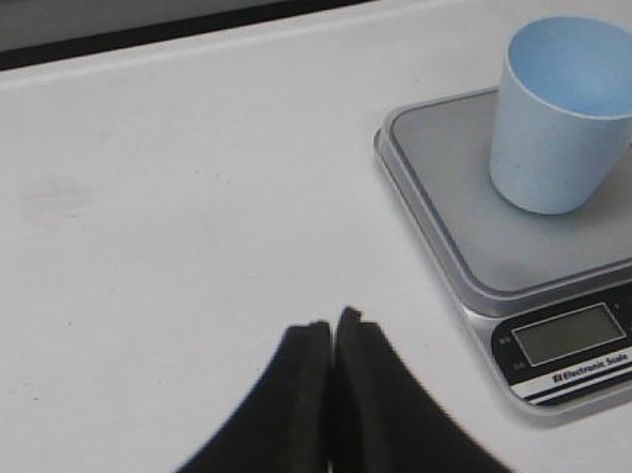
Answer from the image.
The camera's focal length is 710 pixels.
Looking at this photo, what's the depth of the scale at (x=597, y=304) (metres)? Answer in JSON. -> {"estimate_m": 0.373}
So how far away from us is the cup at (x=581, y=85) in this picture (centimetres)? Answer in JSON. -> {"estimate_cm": 37.5}
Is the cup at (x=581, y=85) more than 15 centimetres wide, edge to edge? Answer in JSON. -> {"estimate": false}
